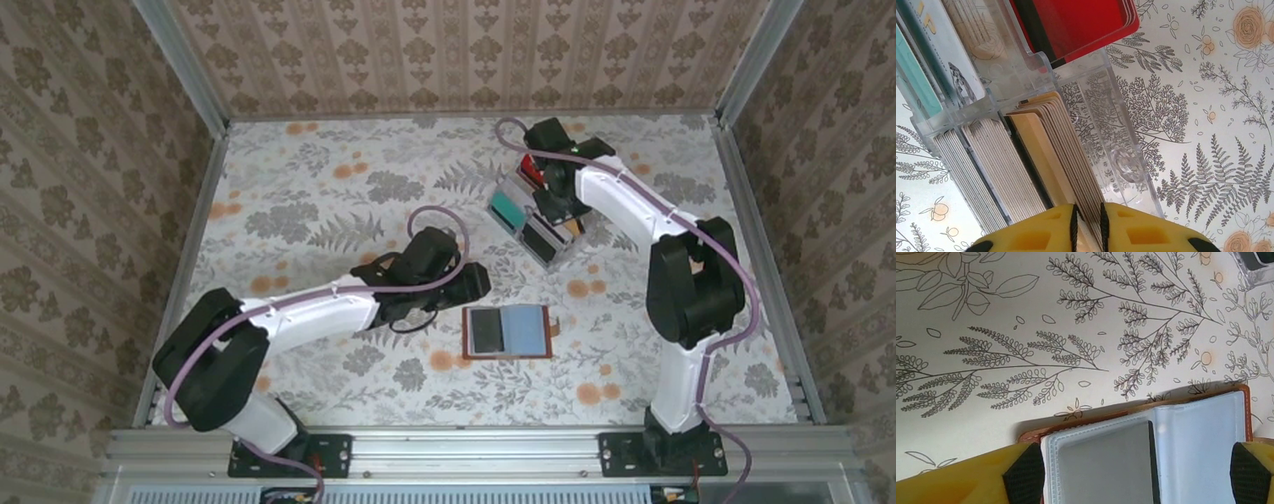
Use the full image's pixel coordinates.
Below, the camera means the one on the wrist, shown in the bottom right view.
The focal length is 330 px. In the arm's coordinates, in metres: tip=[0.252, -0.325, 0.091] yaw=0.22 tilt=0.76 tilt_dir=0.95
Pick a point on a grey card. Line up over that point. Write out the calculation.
Grey card: at (1104, 481)
Spot straight below the gripper: (1045, 414)
Gap right in the image ≈ 0.024 m
Gap up in the image ≈ -0.033 m
Image right, in the arm's axes = (cos(yaw), sin(yaw)) = (cos(0.22), sin(0.22)) = (0.976, 0.218)
Image up, in the arm's axes = (-sin(yaw), cos(yaw)) = (-0.218, 0.976)
Move = gap right · image right + gap up · image up = 0.024 · (0.976, 0.218) + (-0.033) · (-0.218, 0.976) = (0.031, -0.027) m
New position = tip + move = (0.252, -0.325) + (0.031, -0.027) = (0.283, -0.352) m
Distance to move = √(0.031² + (-0.027)²) = 0.041 m
Lined up already (within 0.02 m)? 0.041 ≥ 0.02, so no
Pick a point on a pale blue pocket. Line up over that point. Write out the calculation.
Pale blue pocket: at (1205, 447)
Spot straight below the gripper: (1045, 414)
Gap right in the image ≈ 0.094 m
Gap up in the image ≈ -0.029 m
Image right, in the arm's axes = (cos(yaw), sin(yaw)) = (cos(0.22), sin(0.22)) = (0.976, 0.218)
Image up, in the arm's axes = (-sin(yaw), cos(yaw)) = (-0.218, 0.976)
Move = gap right · image right + gap up · image up = 0.094 · (0.976, 0.218) + (-0.029) · (-0.218, 0.976) = (0.098, -0.008) m
New position = tip + move = (0.252, -0.325) + (0.098, -0.008) = (0.350, -0.333) m
Distance to move = √(0.098² + (-0.008)²) = 0.098 m
Lined up already (within 0.02 m)? 0.098 ≥ 0.02, so no
